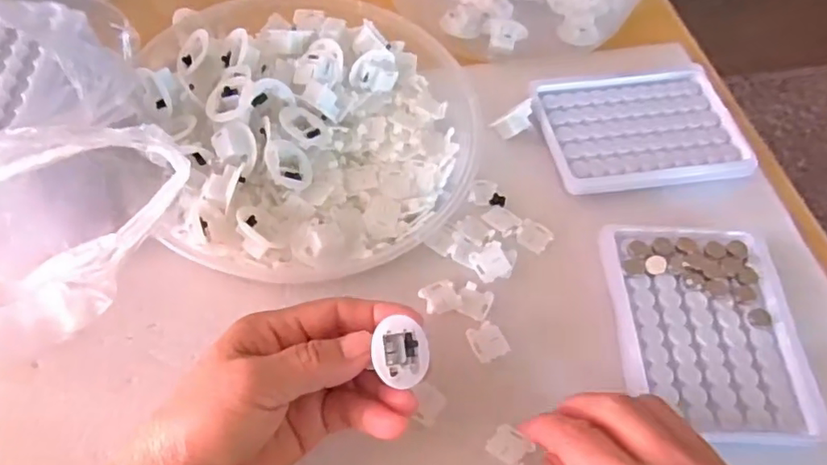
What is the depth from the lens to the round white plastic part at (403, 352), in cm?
27.0
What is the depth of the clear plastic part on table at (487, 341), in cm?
33.8
